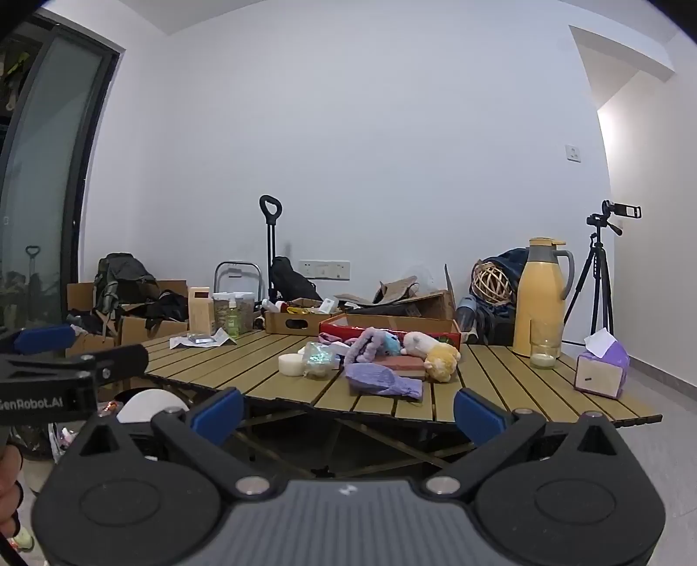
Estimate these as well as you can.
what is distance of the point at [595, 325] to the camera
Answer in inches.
Approx. 41.4 in
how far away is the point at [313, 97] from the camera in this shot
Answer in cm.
Approx. 145.4 cm
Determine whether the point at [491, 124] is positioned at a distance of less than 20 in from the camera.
No
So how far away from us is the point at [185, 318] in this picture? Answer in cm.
Approx. 121.9 cm
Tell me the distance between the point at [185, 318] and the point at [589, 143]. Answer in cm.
Approx. 214.9 cm
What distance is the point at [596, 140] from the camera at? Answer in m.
Approx. 1.163 m
